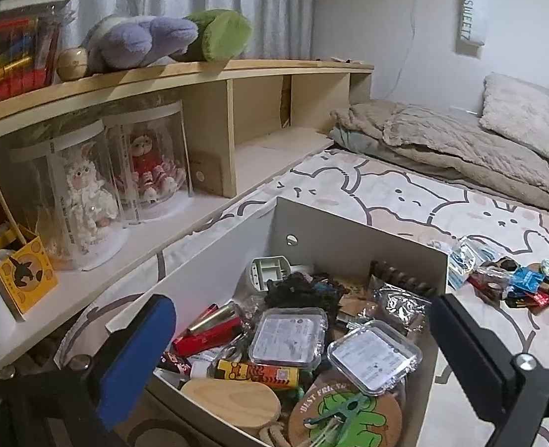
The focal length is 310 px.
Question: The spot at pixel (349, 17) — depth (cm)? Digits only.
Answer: 119.7

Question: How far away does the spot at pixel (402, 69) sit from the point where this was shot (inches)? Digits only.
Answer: 46.9

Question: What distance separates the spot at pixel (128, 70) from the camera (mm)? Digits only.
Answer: 337

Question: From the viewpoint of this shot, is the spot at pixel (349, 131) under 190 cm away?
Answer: Yes

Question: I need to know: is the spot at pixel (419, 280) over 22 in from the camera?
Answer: No

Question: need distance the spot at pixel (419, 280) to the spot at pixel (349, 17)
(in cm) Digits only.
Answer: 136.7

